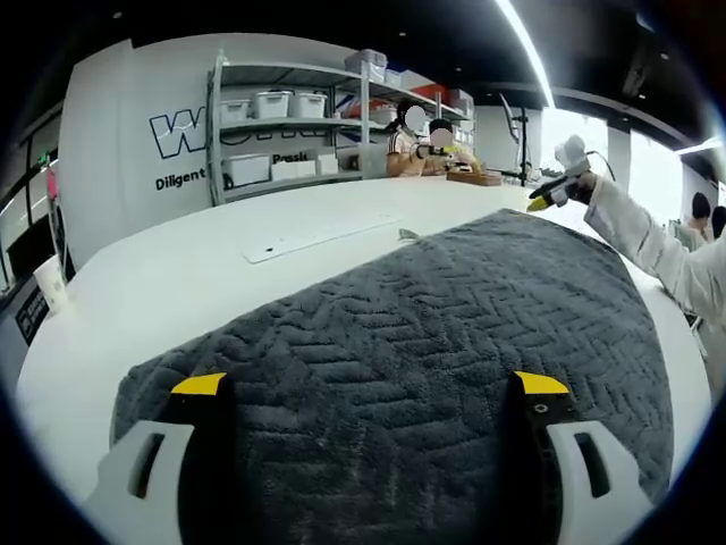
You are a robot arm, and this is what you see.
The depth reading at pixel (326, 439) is 0.08 m.
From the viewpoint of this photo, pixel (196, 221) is 0.50 m away.
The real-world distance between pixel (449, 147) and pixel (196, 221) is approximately 2.00 m.
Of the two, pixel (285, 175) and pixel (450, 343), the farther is pixel (285, 175).
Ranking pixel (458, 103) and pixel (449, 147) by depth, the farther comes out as pixel (458, 103).
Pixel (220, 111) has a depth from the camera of 1.36 m.
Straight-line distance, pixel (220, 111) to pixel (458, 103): 4.51 m.
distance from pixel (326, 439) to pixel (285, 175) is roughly 2.31 m
